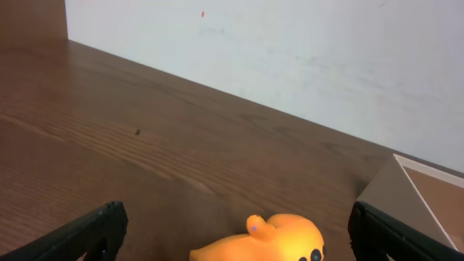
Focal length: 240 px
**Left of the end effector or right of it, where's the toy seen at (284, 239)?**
right

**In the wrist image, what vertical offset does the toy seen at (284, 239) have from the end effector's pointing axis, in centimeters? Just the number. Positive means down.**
10.8

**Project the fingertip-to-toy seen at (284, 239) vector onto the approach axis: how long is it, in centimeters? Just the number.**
7.6

